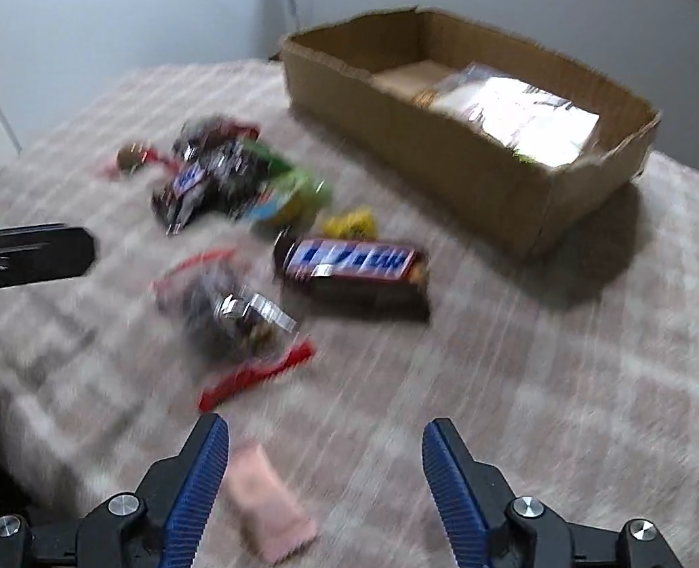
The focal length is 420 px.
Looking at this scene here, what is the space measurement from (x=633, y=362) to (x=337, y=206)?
7.41 inches

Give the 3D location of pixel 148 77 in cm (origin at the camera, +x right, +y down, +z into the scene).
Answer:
(-25.7, -27.8, 45.6)

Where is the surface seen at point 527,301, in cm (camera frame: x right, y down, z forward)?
(8.9, 0.8, 19.7)

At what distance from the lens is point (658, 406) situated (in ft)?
0.498

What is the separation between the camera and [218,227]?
0.244 meters

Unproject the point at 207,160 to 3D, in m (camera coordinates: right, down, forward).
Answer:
(-0.087, -0.079, 0.244)

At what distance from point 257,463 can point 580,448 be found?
13.3cm

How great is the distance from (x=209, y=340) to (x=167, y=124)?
0.267 m

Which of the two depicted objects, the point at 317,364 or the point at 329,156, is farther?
the point at 329,156

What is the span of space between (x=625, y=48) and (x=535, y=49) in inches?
18.07

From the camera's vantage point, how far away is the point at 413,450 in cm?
15.2

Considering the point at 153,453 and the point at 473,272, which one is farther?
the point at 473,272

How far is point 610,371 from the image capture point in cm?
16.7

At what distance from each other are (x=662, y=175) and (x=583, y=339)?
0.211 meters

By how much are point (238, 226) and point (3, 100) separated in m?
0.407

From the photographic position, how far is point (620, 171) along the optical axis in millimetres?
200

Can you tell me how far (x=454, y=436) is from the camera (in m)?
0.102

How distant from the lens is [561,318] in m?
0.189

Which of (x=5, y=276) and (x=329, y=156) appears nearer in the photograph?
(x=5, y=276)

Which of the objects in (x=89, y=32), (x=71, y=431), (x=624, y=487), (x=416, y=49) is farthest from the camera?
(x=89, y=32)

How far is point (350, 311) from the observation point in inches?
7.75

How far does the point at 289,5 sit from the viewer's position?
74.6cm

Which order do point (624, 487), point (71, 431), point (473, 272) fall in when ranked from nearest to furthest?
1. point (624, 487)
2. point (71, 431)
3. point (473, 272)
